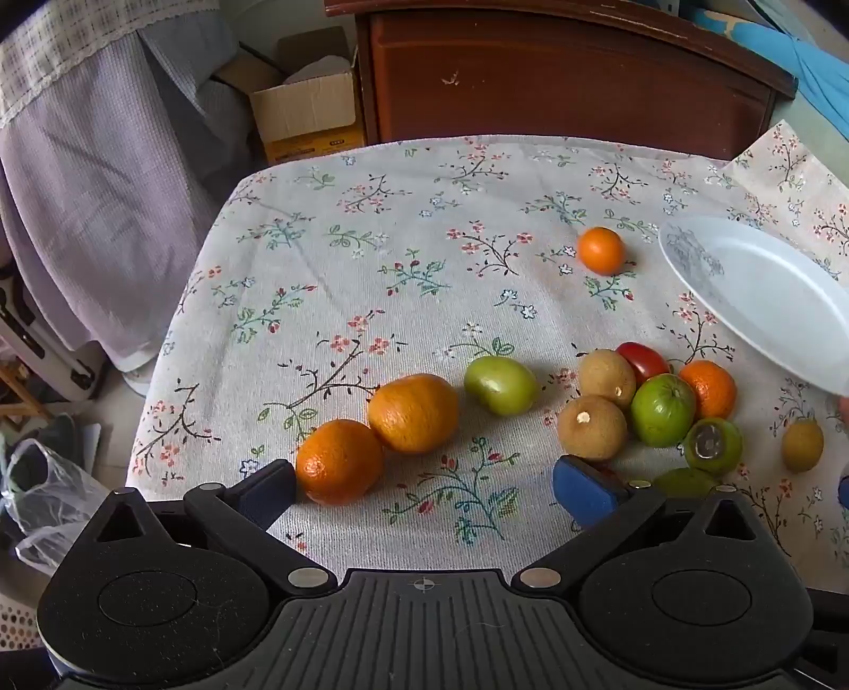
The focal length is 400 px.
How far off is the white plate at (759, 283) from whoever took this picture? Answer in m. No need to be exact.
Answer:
About 0.21 m.
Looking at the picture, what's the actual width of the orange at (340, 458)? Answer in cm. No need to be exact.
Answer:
About 3 cm.
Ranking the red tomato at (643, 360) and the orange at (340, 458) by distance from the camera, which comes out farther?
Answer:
The red tomato.
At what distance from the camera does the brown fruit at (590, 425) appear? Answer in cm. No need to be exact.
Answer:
About 14 cm.
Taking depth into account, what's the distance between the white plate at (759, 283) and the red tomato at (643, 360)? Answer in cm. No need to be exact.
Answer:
About 17 cm.
